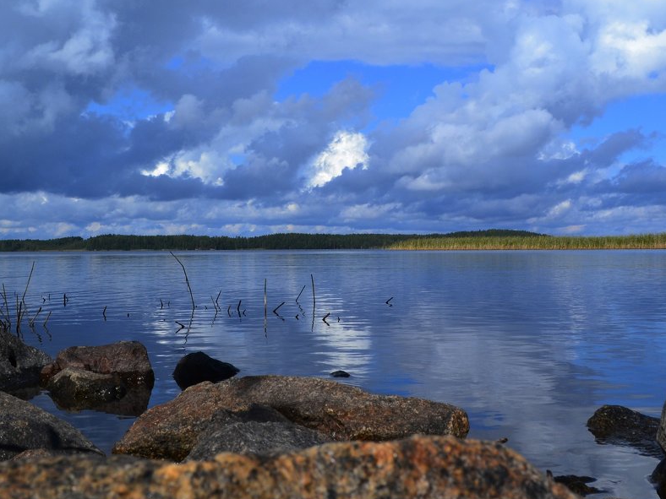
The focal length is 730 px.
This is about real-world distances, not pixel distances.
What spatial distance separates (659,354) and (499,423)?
10.9m

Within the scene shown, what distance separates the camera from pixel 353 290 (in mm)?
49475

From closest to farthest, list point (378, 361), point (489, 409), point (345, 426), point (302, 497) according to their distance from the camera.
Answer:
point (302, 497), point (345, 426), point (489, 409), point (378, 361)

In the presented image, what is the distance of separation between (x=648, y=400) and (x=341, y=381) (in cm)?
730

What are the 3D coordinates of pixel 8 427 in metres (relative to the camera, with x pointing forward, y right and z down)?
(10.43, -4.61, 2.53)

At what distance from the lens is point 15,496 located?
3520 millimetres

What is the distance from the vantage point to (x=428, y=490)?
12.3 feet

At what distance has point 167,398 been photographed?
17.2 meters

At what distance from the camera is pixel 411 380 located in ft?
61.3

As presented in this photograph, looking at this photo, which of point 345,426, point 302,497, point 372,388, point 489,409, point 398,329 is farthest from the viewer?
point 398,329

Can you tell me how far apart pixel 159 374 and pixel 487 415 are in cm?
970

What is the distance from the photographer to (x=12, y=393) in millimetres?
18393

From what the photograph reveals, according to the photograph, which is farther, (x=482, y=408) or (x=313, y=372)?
(x=313, y=372)

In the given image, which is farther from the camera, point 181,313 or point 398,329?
point 181,313

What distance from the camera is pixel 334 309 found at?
37.3 meters

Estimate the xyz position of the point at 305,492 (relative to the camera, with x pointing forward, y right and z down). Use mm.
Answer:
(3658, -136, 1204)

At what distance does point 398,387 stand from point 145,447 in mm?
7598

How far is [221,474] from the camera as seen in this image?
145 inches

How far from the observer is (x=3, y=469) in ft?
12.1

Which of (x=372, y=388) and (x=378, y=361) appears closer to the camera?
(x=372, y=388)

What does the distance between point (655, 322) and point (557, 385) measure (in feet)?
49.2

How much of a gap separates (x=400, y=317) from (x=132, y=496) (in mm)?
30144

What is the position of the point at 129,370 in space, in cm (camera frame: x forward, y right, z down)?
(1894, -524, 312)
